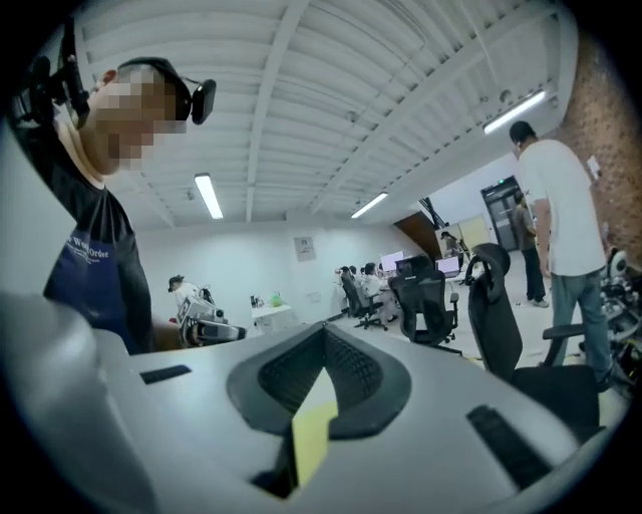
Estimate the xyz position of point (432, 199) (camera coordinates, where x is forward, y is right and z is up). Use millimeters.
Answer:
(5243, 4540, 2234)

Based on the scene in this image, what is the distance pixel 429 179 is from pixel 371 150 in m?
2.014

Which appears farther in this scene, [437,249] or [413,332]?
[437,249]

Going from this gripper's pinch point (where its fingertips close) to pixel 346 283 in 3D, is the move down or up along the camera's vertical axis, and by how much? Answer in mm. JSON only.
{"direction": "down", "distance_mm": 453}

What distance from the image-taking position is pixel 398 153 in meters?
2.220

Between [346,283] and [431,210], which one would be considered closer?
[346,283]

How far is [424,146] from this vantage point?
2033 millimetres

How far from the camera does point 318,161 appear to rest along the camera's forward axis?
2214mm

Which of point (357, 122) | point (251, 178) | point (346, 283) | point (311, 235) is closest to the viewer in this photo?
point (357, 122)

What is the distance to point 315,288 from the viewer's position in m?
3.552

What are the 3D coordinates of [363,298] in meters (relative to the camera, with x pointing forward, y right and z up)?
(2.411, 0.684, -0.745)

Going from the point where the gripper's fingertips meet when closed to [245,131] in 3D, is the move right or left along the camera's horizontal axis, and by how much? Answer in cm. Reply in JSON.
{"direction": "left", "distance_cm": 89.6}

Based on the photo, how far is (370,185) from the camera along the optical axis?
321.7 cm

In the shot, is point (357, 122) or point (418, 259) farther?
point (357, 122)

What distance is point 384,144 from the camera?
6.554ft

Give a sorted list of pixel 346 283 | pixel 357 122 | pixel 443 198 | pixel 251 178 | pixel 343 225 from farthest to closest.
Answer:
pixel 443 198
pixel 343 225
pixel 346 283
pixel 251 178
pixel 357 122

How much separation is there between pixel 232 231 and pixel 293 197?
1.578m

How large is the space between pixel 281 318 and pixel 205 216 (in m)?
2.793

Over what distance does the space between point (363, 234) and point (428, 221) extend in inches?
106.63

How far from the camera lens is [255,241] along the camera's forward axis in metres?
3.283

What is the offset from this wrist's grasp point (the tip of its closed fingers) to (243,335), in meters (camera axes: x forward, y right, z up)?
(0.096, -0.115, -0.074)

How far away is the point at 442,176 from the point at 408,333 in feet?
10.961

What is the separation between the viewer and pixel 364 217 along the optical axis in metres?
4.758

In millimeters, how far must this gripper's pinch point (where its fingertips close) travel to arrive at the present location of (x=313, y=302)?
3527

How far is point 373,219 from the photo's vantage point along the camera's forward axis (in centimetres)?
453.4

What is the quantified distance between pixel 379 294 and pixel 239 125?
310.7 centimetres

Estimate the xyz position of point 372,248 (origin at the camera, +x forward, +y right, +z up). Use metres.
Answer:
(4.662, 1.593, 0.164)
